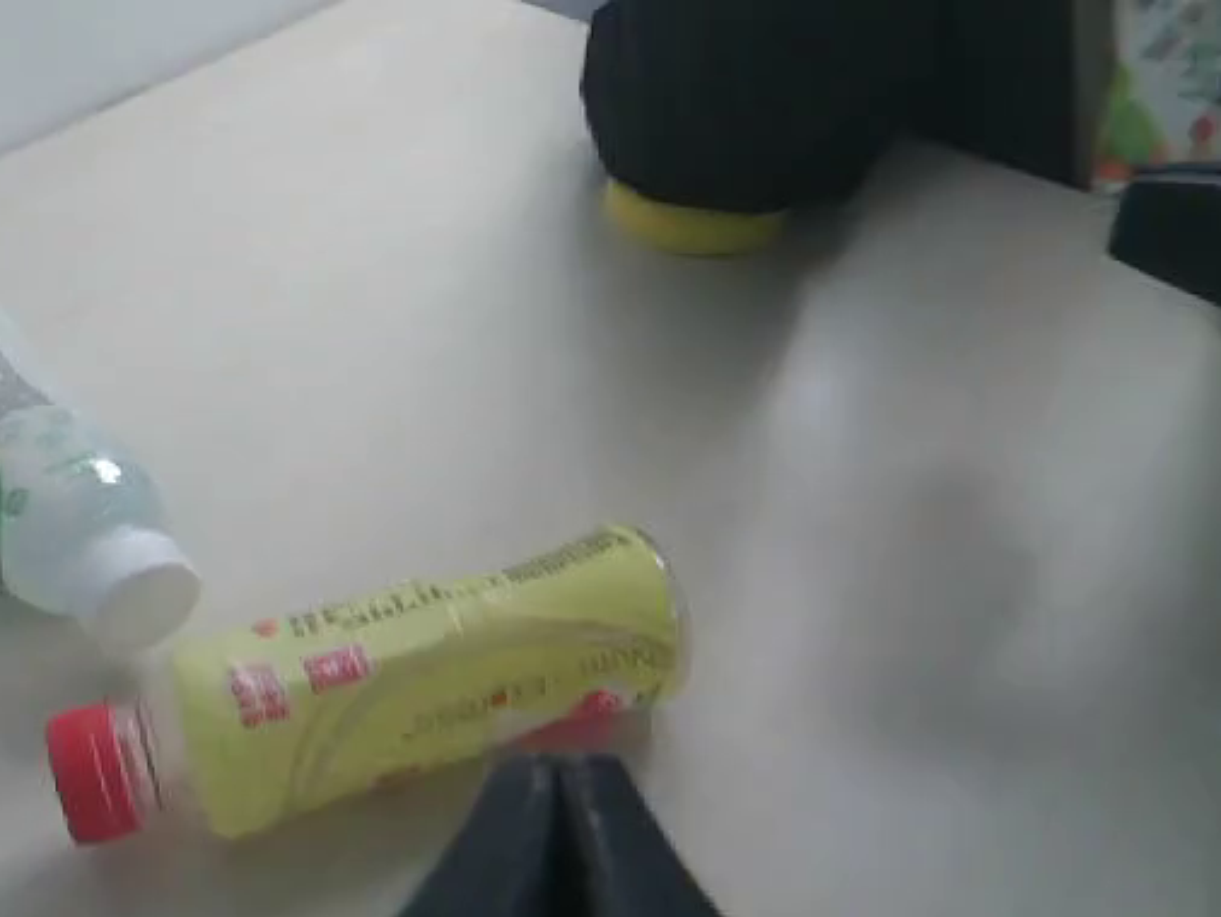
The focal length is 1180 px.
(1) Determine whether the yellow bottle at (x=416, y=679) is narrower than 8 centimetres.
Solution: yep
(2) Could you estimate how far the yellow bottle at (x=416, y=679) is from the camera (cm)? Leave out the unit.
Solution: 36.4
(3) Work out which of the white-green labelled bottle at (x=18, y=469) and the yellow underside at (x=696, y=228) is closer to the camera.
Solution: white-green labelled bottle
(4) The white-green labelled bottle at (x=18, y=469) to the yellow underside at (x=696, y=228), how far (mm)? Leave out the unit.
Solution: 364
